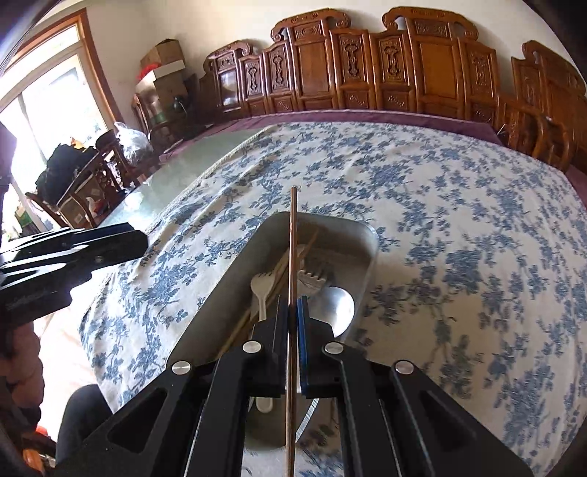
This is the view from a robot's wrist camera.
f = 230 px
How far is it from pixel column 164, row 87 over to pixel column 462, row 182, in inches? 81.0 inches
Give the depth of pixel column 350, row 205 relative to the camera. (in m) 0.311 meters
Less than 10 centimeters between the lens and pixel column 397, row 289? no
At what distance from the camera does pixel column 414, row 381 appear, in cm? 5.8 centimeters
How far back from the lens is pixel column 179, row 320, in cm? 24.3 centimeters
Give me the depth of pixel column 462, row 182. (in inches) 11.5 inches
